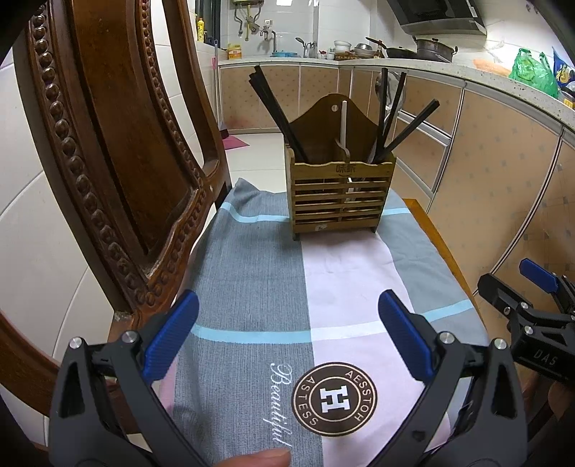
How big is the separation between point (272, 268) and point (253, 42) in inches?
103.76

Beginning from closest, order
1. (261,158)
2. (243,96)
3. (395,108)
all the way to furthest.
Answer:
1. (395,108)
2. (261,158)
3. (243,96)

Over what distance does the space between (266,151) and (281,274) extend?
1598mm

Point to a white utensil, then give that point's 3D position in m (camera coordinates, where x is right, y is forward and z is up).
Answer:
[344,126], at (0.077, 0.271, 0.139)

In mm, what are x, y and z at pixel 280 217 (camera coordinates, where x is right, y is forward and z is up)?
(-12, 381, 19)

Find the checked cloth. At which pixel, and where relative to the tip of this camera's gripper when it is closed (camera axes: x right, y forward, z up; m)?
[252,273], offset (-0.048, 0.160, -0.026)

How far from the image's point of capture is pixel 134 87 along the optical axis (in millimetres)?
139

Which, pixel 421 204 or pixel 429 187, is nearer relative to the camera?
pixel 429 187

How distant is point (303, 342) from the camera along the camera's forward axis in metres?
0.217

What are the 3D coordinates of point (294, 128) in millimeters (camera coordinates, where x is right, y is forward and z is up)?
(8, 281, 138)

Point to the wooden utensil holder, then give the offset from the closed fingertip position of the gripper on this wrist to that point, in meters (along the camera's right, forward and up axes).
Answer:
[340,194], offset (0.070, 0.159, 0.080)

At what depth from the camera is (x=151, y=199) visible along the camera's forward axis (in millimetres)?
178

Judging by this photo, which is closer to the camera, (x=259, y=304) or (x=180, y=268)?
(x=180, y=268)

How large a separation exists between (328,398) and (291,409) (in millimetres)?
37

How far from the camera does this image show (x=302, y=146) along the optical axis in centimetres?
29.8

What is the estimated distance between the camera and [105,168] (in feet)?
0.387

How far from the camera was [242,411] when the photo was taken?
0.503 ft

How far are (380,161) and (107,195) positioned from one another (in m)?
0.325

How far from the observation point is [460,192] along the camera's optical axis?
58.5 cm

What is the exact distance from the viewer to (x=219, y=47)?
1.756m
